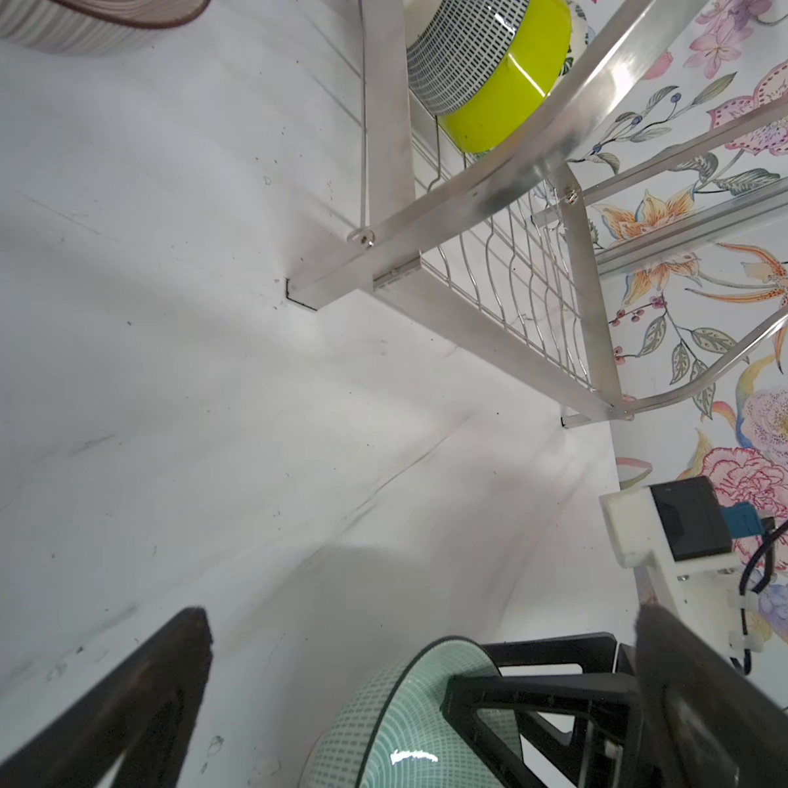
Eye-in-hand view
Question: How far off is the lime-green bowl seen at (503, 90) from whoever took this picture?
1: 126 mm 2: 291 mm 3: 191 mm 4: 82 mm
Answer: 2

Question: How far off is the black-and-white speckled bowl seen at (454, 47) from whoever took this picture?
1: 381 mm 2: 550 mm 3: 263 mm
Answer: 3

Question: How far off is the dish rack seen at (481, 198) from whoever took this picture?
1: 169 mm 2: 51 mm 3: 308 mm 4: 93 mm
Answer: 1

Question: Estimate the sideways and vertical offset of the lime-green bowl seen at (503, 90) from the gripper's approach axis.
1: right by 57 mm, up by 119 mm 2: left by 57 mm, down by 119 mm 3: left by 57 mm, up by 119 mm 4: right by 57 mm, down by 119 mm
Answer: 1

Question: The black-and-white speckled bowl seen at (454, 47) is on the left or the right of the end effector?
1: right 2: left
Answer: 1

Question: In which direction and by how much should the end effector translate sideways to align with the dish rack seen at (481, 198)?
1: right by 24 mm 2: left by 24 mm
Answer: 1

